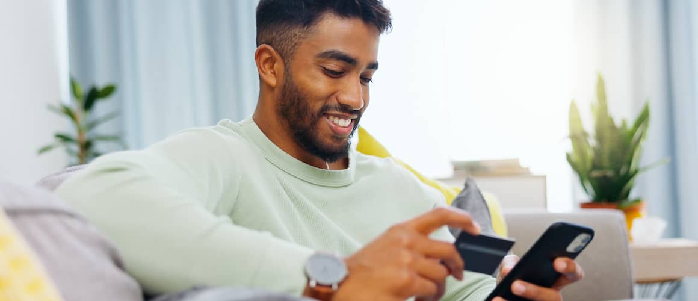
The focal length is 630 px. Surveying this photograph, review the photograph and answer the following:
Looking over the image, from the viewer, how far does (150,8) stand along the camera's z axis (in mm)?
3705

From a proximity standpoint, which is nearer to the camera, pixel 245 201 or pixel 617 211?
pixel 245 201

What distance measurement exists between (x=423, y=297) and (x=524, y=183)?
2.10 metres

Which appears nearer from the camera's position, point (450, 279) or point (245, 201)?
point (245, 201)

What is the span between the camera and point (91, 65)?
3684 millimetres

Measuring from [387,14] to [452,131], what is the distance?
8.44ft

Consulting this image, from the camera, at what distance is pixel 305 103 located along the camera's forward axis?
3.73 ft

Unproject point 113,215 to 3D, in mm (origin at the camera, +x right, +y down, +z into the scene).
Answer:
(-233, 64, 620)

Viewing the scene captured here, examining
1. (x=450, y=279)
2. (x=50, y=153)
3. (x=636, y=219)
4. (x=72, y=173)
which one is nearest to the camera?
(x=72, y=173)

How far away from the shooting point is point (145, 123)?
3.69 metres

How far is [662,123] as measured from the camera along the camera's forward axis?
11.6 feet

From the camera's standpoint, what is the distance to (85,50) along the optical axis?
368 centimetres

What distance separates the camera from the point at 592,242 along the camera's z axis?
1861 mm

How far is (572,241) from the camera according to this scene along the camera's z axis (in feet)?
2.77

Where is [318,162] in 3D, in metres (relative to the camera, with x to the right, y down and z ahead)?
(-0.06, 0.02, 1.18)

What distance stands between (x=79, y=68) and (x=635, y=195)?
3.28 meters

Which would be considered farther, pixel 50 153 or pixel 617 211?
pixel 50 153

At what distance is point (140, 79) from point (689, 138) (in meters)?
3.13

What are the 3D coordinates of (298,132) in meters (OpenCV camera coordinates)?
(-0.09, -0.03, 1.15)

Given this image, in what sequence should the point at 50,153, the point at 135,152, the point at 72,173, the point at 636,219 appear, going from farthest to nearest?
the point at 50,153 → the point at 636,219 → the point at 72,173 → the point at 135,152

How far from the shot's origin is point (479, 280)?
1136 mm

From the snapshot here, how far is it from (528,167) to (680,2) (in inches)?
61.9

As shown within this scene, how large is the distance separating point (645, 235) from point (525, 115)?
1.28 m
